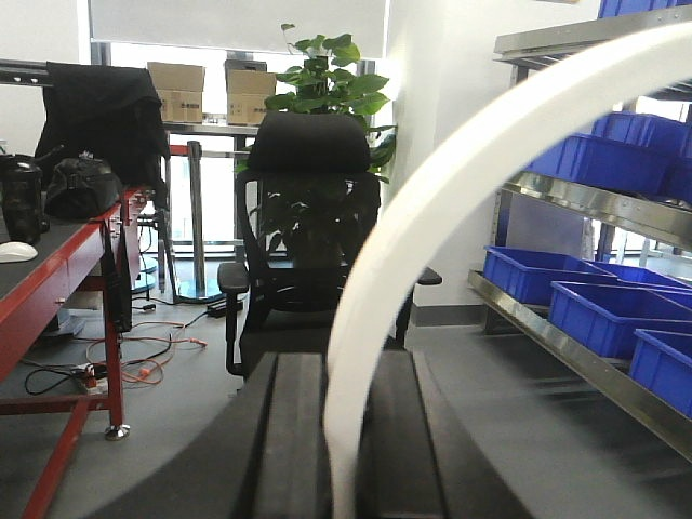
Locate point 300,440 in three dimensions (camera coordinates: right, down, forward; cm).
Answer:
(-0.4, 3.0, 7.8)

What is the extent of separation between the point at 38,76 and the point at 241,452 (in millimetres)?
1989

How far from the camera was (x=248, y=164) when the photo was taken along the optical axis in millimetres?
1695

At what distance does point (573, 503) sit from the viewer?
1568 millimetres

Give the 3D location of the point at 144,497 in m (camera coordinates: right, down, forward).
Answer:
(-0.021, 0.030, 0.063)

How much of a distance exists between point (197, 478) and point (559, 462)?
1971 mm

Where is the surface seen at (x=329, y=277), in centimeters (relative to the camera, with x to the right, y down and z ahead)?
(0.0, 13.9, 174.9)

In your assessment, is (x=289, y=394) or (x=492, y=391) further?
(x=492, y=391)

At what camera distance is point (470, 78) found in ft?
7.732

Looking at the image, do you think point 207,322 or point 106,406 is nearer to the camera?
point 106,406

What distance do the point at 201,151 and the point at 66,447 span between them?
158.2cm

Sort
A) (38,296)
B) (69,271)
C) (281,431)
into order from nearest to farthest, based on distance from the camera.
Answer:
(281,431) → (38,296) → (69,271)

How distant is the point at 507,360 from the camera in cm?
237.0

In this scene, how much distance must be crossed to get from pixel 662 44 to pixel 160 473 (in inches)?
3.49

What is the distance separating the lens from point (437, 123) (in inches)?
93.83

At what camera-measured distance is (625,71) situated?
75mm

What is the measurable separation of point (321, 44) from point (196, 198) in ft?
3.434

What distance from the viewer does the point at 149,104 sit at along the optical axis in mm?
1823

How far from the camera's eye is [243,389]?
0.089 metres

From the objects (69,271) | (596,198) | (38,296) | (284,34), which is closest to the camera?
(38,296)

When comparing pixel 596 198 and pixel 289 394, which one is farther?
pixel 596 198

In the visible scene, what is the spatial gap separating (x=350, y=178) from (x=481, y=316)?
1.279 metres

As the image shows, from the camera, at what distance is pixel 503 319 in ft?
8.575
